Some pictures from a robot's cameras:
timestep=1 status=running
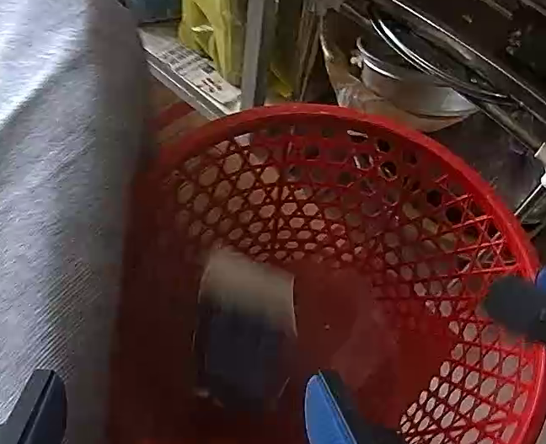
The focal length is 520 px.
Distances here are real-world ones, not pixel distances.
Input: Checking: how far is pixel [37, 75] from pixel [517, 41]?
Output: 50.5 centimeters
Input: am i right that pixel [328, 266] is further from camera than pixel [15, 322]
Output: Yep
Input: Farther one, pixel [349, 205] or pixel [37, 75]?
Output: I think pixel [349, 205].
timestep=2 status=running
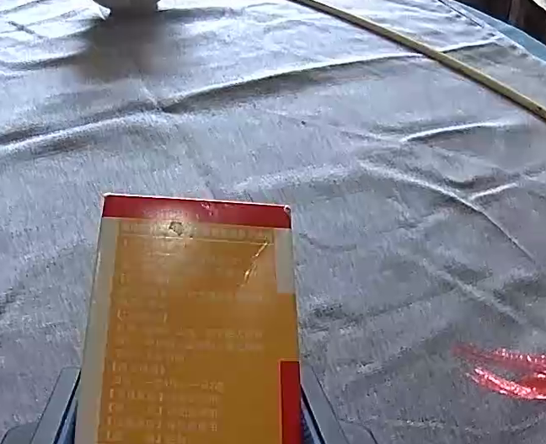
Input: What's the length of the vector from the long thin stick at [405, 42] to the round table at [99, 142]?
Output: It's about 30.9 centimeters.
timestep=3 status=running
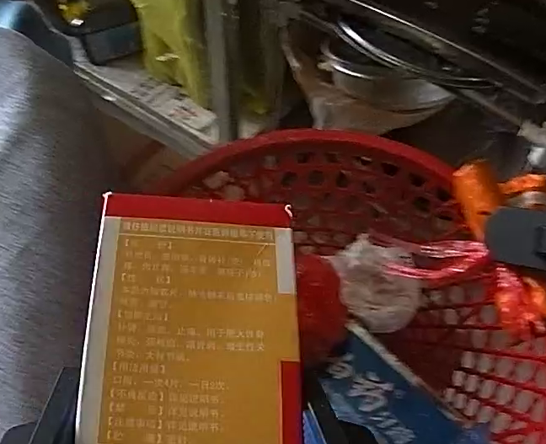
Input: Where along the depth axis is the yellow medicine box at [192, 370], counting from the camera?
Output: I'd estimate 10.1 centimeters.
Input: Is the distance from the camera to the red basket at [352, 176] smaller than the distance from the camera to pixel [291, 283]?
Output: Nope
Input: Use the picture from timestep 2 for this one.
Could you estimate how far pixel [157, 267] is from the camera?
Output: The depth is 11.3 centimeters.
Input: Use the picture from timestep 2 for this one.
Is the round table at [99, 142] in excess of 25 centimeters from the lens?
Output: Yep
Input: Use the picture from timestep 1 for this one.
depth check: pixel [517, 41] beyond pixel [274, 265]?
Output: Yep
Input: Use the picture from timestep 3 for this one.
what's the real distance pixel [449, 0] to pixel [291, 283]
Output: About 54.6 centimeters, straight-line.
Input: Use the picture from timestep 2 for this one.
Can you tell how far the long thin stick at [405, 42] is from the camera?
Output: The long thin stick at [405, 42] sits about 47.5 centimeters away.
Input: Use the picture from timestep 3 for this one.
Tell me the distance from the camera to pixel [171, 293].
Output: 10.9 centimeters from the camera.
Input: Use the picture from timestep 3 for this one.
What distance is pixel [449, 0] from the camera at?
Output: Maybe 54.3 centimeters.
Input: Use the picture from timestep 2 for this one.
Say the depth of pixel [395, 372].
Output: 22.5 centimeters or so.
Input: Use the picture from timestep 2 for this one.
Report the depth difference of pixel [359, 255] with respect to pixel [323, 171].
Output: -5.0 centimeters, approximately.
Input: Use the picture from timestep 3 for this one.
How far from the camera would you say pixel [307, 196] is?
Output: Approximately 31.1 centimeters.
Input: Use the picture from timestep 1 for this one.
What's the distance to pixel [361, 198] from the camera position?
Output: Pixel [361, 198] sits about 33.7 centimeters away.
